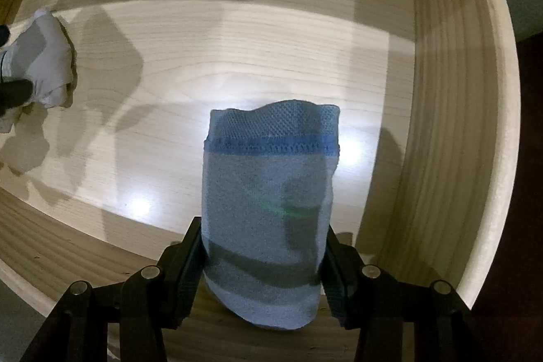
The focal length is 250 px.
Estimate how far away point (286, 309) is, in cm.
8.7
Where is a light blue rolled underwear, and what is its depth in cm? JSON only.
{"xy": [267, 200], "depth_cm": 7.9}
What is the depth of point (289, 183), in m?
0.076
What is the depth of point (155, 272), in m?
0.069
